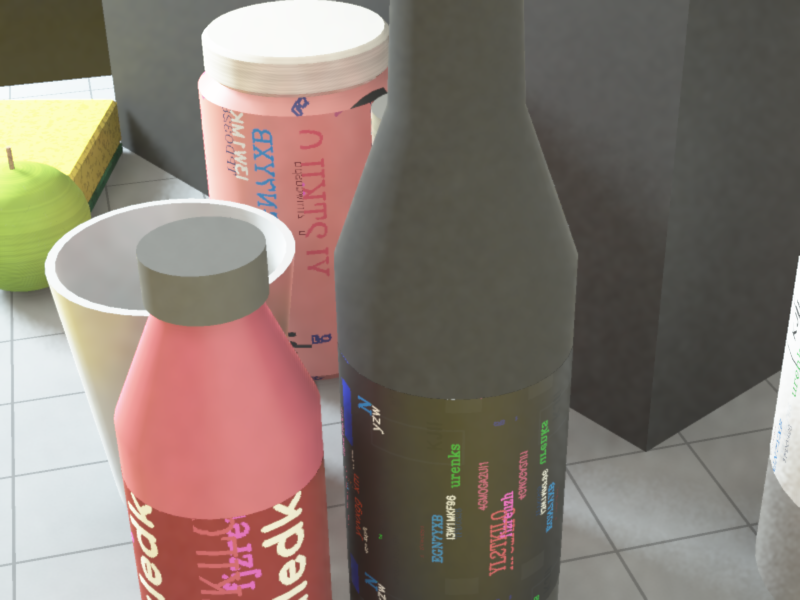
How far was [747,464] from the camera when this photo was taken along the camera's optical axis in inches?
18.55

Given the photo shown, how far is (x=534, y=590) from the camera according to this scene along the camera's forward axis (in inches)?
13.71

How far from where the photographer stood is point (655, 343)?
0.455m

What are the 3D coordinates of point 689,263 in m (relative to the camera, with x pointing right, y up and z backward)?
(0.099, 0.013, -0.449)

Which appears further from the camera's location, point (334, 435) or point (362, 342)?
point (334, 435)

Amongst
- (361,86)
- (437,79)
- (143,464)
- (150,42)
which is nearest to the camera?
(437,79)

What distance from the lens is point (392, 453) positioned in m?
0.321

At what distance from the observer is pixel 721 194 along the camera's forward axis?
1.463ft

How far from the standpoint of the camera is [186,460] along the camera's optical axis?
304 mm

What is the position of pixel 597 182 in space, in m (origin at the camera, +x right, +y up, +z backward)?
(0.068, 0.040, -0.450)

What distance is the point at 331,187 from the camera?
1.562 feet

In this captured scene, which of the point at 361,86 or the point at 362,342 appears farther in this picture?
the point at 361,86

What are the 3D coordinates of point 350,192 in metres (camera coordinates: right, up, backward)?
(-0.018, 0.040, -0.480)

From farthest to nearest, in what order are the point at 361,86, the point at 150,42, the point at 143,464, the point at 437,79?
1. the point at 150,42
2. the point at 361,86
3. the point at 143,464
4. the point at 437,79

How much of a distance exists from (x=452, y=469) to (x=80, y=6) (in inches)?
27.06

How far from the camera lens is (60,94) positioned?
801mm

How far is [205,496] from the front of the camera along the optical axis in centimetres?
30.8

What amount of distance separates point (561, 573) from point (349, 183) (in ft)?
0.521

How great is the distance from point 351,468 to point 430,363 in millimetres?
50

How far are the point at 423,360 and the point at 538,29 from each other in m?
0.184

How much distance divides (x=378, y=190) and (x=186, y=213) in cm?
17.2

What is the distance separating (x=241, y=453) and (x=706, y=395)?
24.1 centimetres

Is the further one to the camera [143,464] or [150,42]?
[150,42]
